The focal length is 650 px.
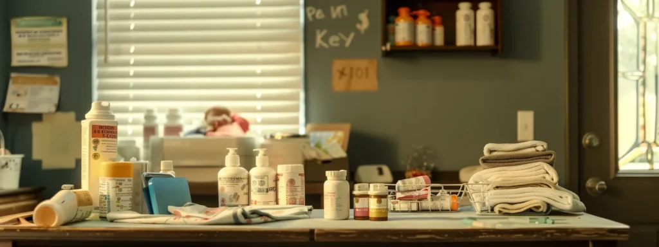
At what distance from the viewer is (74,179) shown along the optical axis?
10.4 feet

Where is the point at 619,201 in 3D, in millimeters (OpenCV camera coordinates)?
(1314, 354, 2938)

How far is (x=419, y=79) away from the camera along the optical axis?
10.2ft

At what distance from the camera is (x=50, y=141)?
3205 mm

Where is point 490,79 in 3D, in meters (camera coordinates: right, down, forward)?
(0.77, -0.21, 3.10)

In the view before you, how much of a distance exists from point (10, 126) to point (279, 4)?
1.47 meters

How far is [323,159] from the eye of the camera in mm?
2773

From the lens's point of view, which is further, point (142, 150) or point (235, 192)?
point (142, 150)

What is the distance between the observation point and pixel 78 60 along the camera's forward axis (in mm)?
3223

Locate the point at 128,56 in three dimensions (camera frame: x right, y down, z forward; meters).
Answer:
(-1.01, -0.33, 3.25)

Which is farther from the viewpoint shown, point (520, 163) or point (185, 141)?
point (185, 141)

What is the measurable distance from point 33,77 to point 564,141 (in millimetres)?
2589

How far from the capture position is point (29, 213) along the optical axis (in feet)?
4.90

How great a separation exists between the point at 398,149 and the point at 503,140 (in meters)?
0.50

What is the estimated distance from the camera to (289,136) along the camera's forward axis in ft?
9.18

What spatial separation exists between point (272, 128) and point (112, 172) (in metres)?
1.73

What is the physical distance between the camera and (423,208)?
1612 millimetres

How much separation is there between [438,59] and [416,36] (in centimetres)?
20

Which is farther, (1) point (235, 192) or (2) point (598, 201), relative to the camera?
(2) point (598, 201)

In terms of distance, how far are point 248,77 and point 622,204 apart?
1.85 meters

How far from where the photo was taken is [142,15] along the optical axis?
3248mm
